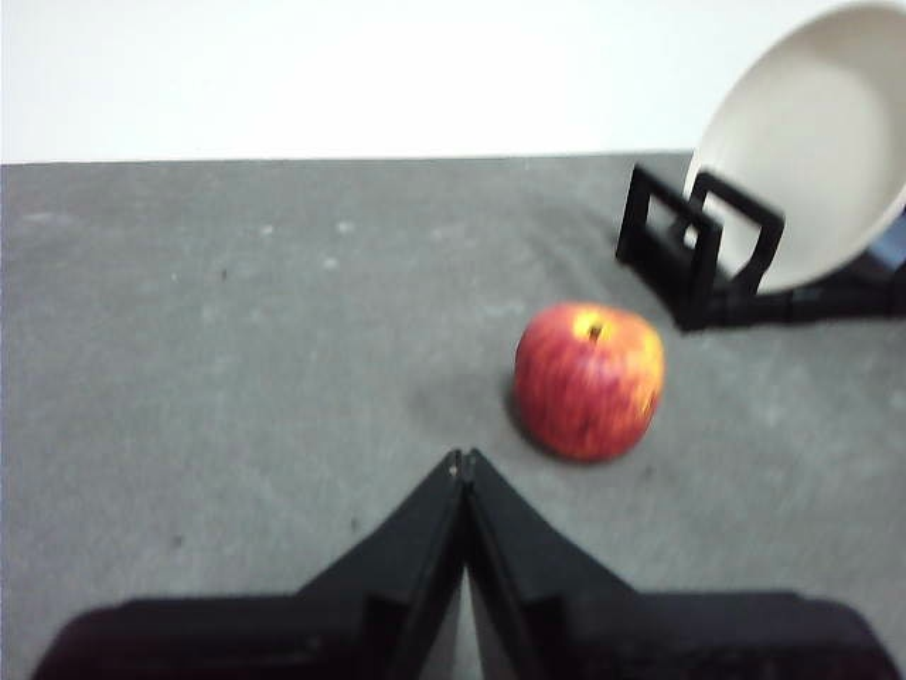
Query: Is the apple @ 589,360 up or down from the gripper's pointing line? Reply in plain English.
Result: Shift down.
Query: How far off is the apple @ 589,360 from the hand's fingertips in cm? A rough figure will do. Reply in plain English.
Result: roughly 18 centimeters
